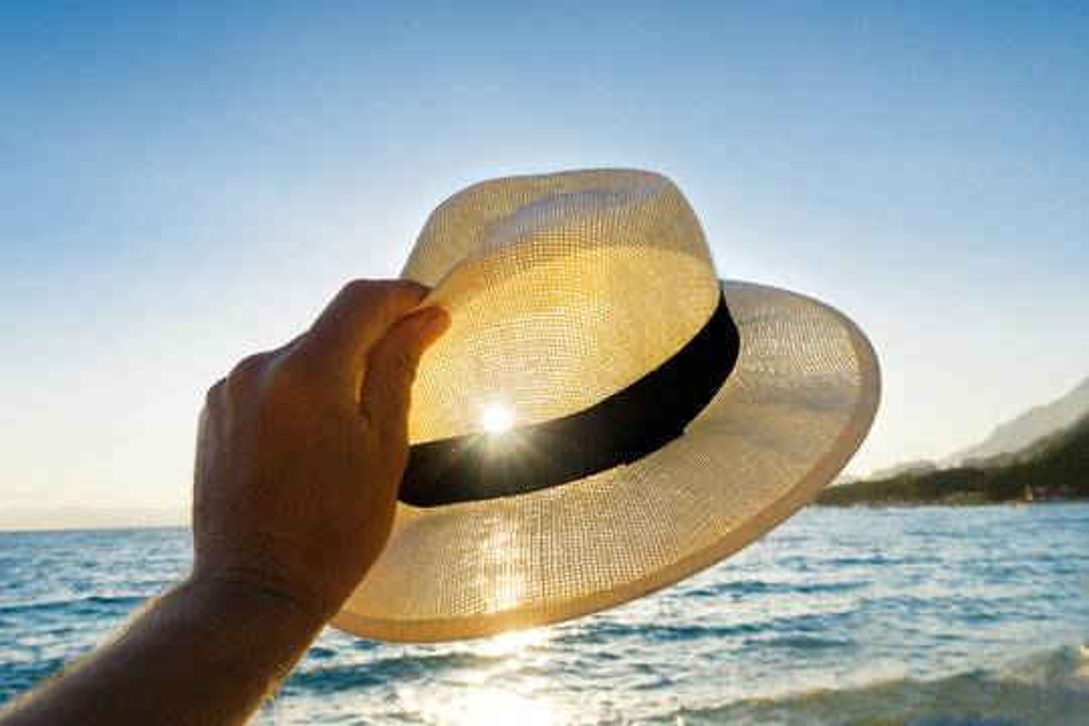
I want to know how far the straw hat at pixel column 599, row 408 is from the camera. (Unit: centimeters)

roughly 45.7 centimeters

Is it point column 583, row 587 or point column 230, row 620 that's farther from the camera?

point column 583, row 587

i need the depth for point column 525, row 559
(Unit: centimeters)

roughly 44.8 centimeters

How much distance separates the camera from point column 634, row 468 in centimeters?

roughly 47.1 centimeters

